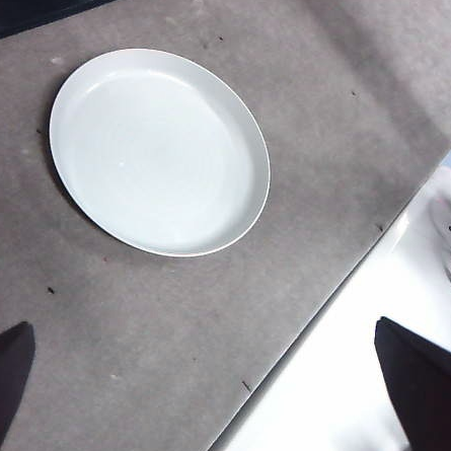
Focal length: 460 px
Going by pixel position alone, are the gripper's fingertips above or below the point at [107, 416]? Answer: above
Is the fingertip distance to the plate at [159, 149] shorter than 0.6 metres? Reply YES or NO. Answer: YES
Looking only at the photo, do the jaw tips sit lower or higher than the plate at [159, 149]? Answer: lower
